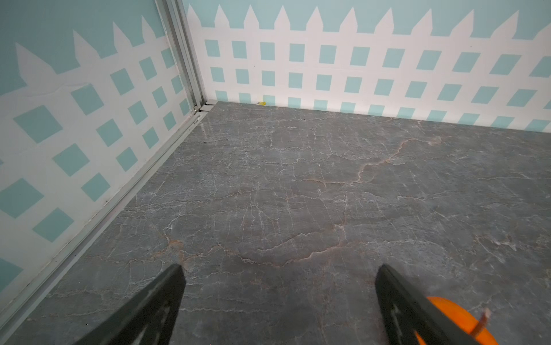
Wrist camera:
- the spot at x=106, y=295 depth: 17.3 centimeters
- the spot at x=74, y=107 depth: 24.5 centimeters
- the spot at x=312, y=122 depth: 37.0 centimeters
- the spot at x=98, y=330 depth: 5.8 centimeters
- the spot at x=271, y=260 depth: 19.3 centimeters
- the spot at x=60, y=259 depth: 23.3 centimeters
